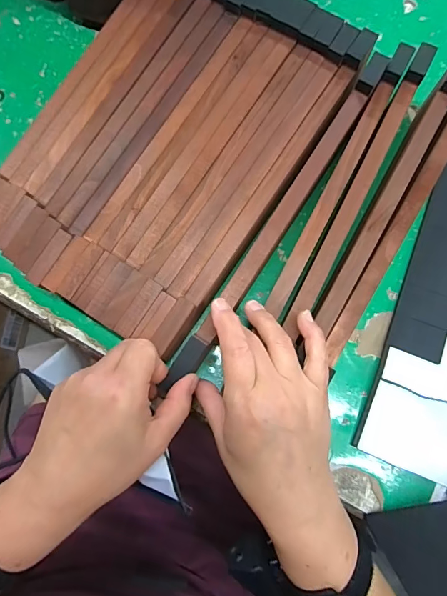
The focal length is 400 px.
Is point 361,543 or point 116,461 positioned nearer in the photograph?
point 116,461

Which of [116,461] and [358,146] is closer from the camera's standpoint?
[116,461]

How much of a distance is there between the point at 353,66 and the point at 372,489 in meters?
0.378

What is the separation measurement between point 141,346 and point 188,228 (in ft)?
0.393

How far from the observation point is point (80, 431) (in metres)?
0.256

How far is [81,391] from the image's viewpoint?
26.4 cm

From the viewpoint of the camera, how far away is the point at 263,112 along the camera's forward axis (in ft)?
1.202

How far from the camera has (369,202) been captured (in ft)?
1.154

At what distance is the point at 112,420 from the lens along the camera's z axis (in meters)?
0.256

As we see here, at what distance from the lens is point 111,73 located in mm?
382

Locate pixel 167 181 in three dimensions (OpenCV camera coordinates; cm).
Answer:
(-5.1, -10.6, 36.0)

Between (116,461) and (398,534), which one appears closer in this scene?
(116,461)

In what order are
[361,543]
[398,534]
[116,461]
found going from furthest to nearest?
[398,534], [361,543], [116,461]

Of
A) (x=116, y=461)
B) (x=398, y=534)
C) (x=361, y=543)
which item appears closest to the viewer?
(x=116, y=461)

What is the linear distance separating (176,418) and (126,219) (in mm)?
178

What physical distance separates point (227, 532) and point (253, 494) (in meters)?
0.198

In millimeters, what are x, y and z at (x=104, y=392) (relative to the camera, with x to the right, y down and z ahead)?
(-76, 60, 259)

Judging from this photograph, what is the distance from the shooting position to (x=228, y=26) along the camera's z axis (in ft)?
1.255

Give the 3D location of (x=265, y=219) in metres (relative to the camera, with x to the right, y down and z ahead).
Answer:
(0.037, -0.069, 0.351)

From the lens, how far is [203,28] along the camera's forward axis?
0.384 m

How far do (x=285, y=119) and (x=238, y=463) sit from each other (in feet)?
0.962

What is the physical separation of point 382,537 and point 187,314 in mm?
247

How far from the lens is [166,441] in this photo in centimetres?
28.6
